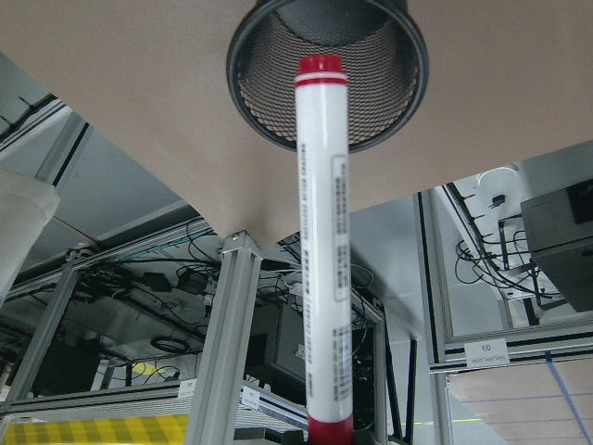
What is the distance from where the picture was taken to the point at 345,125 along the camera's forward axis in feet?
0.406

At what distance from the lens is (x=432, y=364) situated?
37.64 inches

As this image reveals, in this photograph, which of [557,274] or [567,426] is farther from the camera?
[557,274]

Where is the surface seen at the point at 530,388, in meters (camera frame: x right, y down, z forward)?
(0.535, 0.376, 0.980)

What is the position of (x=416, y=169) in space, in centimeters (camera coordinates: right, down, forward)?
(10.8, -5.0, 38.7)

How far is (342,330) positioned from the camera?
0.432ft

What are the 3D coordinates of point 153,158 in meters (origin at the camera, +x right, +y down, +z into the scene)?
(-0.135, -0.063, 0.406)

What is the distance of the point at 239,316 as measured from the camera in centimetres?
43.4

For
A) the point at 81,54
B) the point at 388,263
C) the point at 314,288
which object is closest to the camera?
the point at 314,288

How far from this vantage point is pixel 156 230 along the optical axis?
2.065m

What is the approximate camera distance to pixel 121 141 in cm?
39.2

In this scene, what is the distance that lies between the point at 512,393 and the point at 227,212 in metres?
0.906

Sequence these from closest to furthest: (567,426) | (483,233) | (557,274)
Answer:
(567,426), (557,274), (483,233)

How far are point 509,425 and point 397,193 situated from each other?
1.189m

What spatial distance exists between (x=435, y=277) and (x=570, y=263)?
0.661m

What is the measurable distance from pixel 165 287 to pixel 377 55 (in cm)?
220.6

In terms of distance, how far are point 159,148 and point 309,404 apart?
0.315m

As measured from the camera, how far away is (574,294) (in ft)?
5.140

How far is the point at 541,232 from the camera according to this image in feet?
4.721

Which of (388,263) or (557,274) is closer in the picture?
(557,274)

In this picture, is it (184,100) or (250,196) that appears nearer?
(184,100)

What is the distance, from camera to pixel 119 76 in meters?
0.337

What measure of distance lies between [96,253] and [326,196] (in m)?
2.388
